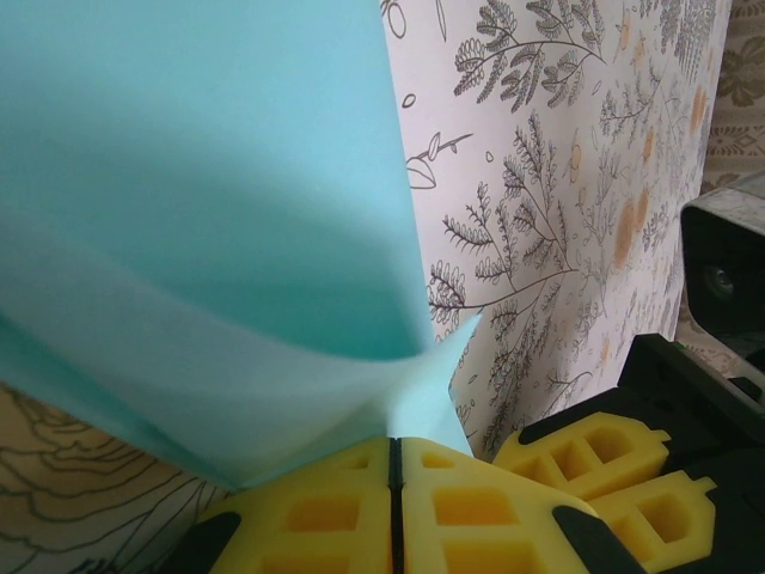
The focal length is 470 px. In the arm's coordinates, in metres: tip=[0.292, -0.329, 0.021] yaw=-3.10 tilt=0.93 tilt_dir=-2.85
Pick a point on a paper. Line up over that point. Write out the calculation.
Paper: at (215, 215)
Where the gripper would land: (371, 447)
Gap right in the image ≈ -0.032 m
Gap up in the image ≈ 0.051 m
Image right, in the arm's axes = (cos(yaw), sin(yaw)) = (cos(-3.10), sin(-3.10)) = (-0.999, -0.042)
Image up, in the arm's axes = (-sin(yaw), cos(yaw)) = (0.042, -0.999)
Move = gap right × image right + gap up × image up = -0.032 × (-0.999, -0.042) + 0.051 × (0.042, -0.999) = (0.034, -0.050) m
New position = tip + move = (0.292, -0.329) + (0.034, -0.050) = (0.326, -0.379) m
Distance to move = √(0.034² + (-0.050)²) = 0.060 m
Already lined up (within 0.02 m)? 0.060 ≥ 0.02, so no
